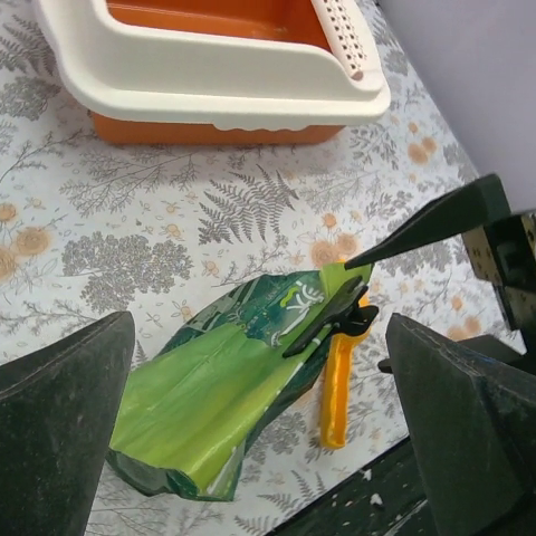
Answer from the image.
Distance from the jaw tips to the black clip located at 348,318 along the approach axis? -> Roughly 0.088 m
What is the Euclidean distance from the gripper fingertips to the green bag located at 198,404? -> Roughly 0.130 m
Is the gripper currently to the right of the white-and-orange plastic litter box located at 165,72, so that it must move left? Reply YES or NO. -> YES
